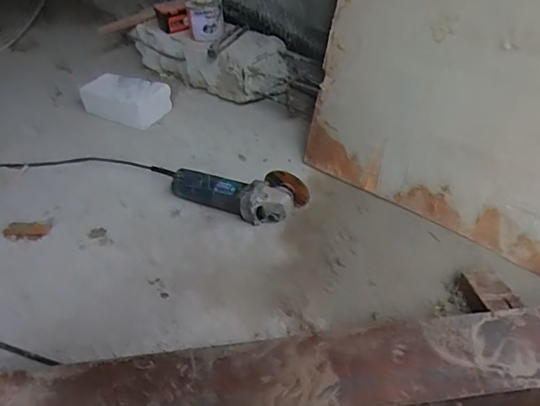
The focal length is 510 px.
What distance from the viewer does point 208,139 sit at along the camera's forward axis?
1.231 metres

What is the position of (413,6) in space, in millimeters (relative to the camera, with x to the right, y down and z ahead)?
(252, -345, 902)

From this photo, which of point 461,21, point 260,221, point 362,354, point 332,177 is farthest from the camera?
point 332,177

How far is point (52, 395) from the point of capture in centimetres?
62.7

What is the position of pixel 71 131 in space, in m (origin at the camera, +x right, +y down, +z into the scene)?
(-0.479, -0.171, 1.233)

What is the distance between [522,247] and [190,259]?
58.2 centimetres

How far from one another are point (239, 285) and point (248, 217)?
0.466 feet

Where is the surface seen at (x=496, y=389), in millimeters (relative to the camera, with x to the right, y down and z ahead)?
(273, 224, 616)

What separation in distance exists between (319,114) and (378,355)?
563mm

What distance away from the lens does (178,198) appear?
1045 millimetres

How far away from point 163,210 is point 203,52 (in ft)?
1.638

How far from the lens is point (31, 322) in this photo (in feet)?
2.707

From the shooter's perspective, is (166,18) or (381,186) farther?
(166,18)

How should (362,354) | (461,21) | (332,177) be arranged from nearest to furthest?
1. (362,354)
2. (461,21)
3. (332,177)

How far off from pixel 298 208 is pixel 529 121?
427mm

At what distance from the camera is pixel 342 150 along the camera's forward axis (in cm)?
106.4

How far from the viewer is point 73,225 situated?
0.997m

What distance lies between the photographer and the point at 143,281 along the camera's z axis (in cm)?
87.5

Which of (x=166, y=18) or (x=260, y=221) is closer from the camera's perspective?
(x=260, y=221)

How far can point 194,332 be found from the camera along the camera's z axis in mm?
789

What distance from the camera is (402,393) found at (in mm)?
613

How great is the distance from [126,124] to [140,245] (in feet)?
1.327
